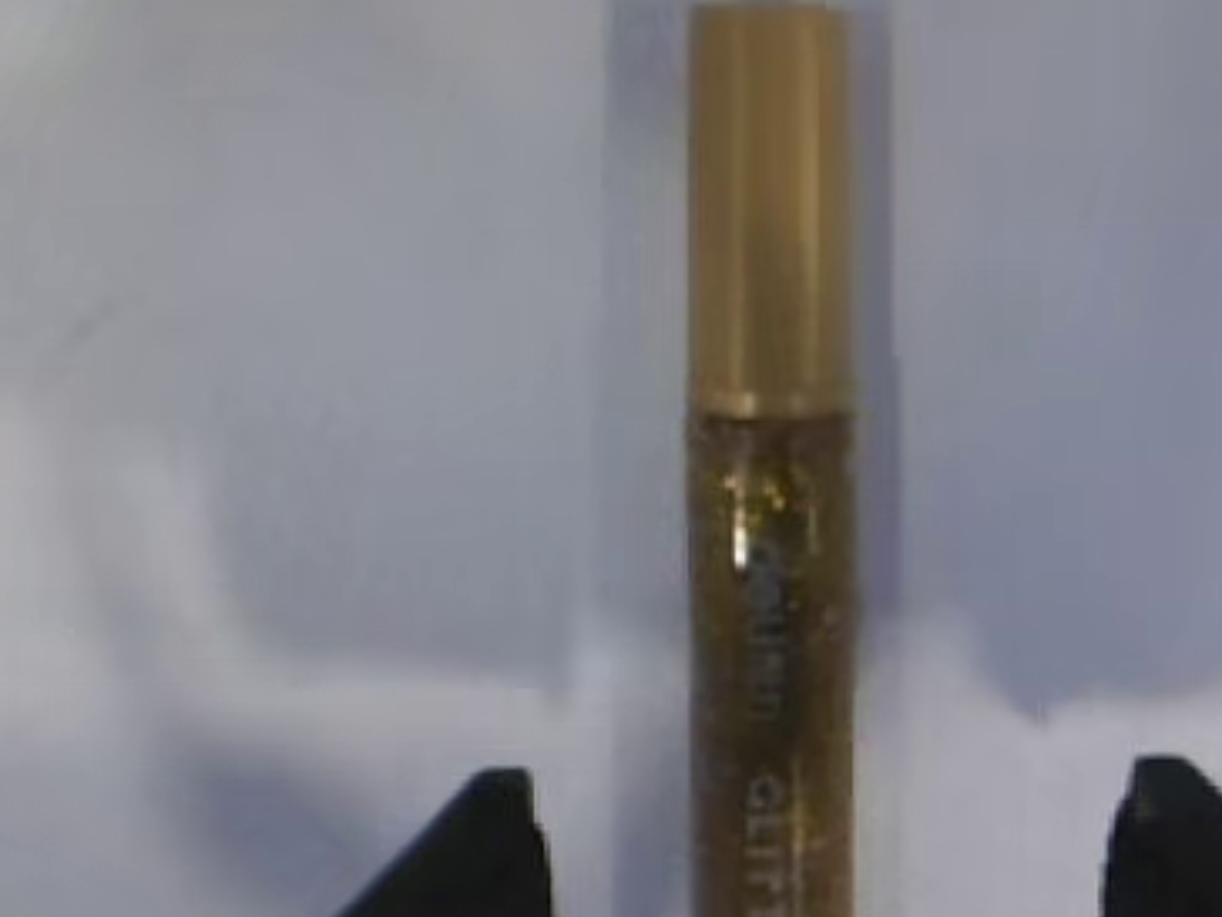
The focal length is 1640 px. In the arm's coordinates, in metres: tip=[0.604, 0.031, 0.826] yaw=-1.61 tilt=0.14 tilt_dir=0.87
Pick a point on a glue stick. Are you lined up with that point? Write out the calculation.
Glue stick: at (767, 663)
Spot straight below the gripper: (836, 702)
Error right in the picture ≈ -0.005 m
Error up in the picture ≈ 0.004 m
Picture right, in the arm's axes = (cos(yaw), sin(yaw)) = (cos(-1.61), sin(-1.61)) = (-0.039, -0.999)
Picture up, in the arm's axes = (-sin(yaw), cos(yaw)) = (0.999, -0.039)
Move = error right × picture right + error up × picture up = -0.005 × (-0.039, -0.999) + 0.004 × (0.999, -0.039) = (0.004, 0.005) m
Goal = tip + move = (0.604, 0.031) + (0.004, 0.005) = (0.608, 0.036) m
Distance to move = √(0.004² + 0.005²) = 0.006 m
Lined up (within 0.02 m)? 0.006 < 0.02, so yes
